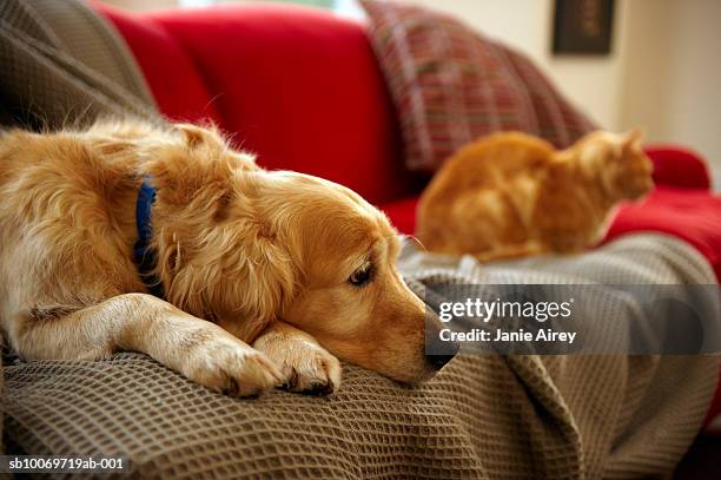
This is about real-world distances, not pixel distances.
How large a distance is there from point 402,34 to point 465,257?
4.22ft

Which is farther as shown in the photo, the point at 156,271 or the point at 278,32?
the point at 278,32

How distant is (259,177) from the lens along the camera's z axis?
1118mm

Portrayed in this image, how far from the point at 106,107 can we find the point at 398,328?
84cm

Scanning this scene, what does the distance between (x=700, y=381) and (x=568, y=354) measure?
1.69 ft

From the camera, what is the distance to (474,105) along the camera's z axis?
291 cm

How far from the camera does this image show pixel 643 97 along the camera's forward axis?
17.3 feet

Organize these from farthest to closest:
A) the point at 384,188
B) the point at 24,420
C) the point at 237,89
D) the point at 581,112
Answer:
1. the point at 581,112
2. the point at 384,188
3. the point at 237,89
4. the point at 24,420

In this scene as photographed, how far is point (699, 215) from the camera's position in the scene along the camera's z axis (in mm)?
2463

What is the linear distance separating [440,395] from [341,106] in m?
1.80

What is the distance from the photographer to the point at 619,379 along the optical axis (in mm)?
1479

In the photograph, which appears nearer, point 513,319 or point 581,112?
point 513,319

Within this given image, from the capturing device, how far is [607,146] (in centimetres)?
262

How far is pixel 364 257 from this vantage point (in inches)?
43.0

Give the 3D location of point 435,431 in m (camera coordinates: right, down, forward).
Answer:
(0.12, 0.30, 1.02)

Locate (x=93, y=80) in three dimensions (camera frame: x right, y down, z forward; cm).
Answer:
(-61, -36, 151)

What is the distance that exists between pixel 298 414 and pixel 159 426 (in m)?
0.19

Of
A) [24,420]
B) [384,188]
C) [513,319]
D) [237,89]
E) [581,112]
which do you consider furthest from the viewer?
[581,112]

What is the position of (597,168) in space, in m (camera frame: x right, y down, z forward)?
(0.93, -0.28, 2.59)

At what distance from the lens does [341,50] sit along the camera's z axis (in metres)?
2.80

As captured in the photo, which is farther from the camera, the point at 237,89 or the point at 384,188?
the point at 384,188

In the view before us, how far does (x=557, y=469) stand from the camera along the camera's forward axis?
122 centimetres

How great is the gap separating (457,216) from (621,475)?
1.14m
